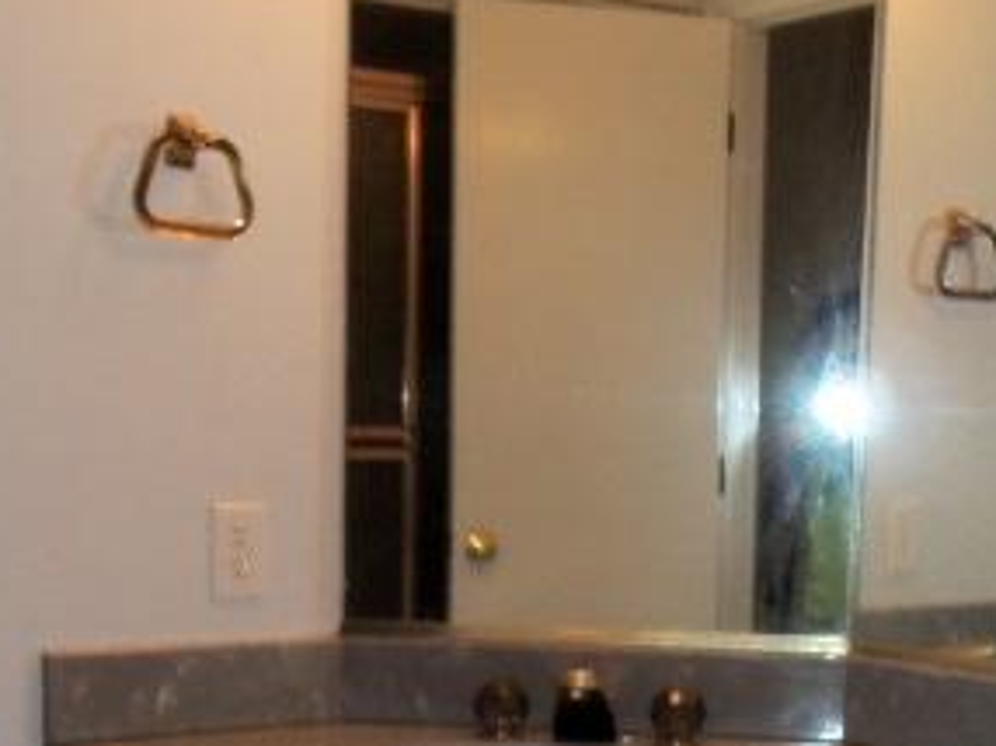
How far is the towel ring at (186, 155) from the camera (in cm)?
204.8
